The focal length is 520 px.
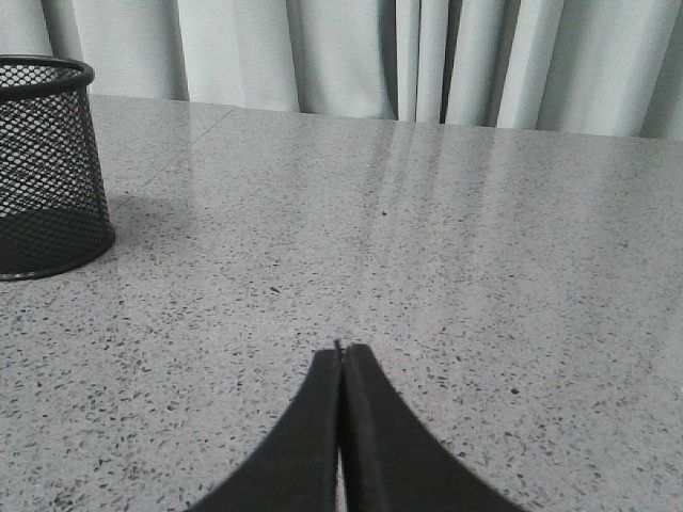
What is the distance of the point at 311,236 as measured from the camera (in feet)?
1.094

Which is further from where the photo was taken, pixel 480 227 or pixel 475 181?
pixel 475 181

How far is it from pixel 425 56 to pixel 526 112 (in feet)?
0.437

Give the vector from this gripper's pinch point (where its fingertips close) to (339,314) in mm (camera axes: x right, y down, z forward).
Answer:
(-4, 3, 143)

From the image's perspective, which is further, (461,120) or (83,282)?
(461,120)

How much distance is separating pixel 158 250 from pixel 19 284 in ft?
0.230

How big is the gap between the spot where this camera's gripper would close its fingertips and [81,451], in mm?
119

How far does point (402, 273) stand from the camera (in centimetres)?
29.8

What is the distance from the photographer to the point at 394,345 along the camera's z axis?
0.241 meters

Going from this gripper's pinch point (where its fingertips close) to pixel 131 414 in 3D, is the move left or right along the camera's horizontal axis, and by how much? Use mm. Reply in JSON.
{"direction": "left", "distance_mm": 81}

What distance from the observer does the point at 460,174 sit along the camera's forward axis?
44.8cm

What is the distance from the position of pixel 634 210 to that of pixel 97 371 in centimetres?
37.3

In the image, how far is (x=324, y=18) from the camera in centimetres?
59.3

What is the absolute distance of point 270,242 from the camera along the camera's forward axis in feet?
1.056

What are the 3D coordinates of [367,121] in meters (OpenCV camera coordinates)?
(0.024, -0.137, 0.577)

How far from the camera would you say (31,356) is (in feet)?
0.729

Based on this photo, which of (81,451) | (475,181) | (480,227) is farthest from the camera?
(475,181)

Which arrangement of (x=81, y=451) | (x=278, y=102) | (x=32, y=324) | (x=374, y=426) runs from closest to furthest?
(x=374, y=426), (x=81, y=451), (x=32, y=324), (x=278, y=102)

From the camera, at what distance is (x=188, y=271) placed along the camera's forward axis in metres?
0.288

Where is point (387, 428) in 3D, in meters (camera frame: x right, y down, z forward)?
(0.006, 0.028, 0.080)

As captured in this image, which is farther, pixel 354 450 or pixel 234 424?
pixel 234 424

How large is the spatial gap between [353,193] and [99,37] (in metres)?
0.388

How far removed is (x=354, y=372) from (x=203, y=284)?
19.5cm

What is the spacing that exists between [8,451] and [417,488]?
17.5 cm

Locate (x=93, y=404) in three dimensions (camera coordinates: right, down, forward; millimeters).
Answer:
(-96, 61, 201)

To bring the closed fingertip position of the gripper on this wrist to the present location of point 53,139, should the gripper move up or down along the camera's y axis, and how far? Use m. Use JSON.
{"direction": "up", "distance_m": 0.083}

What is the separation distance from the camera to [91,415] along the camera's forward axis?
0.644 ft
